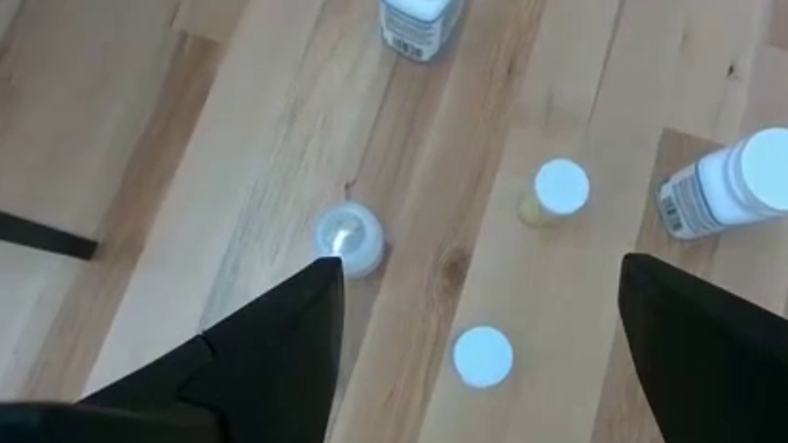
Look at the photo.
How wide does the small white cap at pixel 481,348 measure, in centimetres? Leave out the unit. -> 2.5
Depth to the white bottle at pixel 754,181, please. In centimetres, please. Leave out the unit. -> 27.5
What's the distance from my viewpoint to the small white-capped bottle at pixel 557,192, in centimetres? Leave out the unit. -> 29.2
